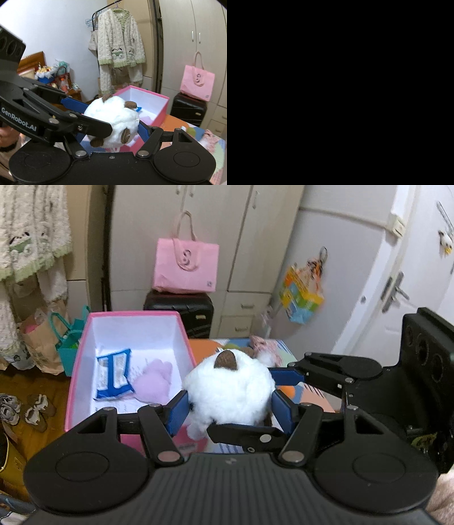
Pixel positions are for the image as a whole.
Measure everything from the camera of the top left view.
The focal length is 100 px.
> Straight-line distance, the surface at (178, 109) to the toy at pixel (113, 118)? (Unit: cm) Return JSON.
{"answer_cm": 93.0}
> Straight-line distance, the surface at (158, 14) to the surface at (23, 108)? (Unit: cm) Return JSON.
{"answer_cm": 150.7}
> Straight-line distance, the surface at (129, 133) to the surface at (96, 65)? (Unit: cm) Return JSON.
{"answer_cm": 161.9}
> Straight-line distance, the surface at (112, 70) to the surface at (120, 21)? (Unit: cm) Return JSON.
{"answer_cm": 80.4}
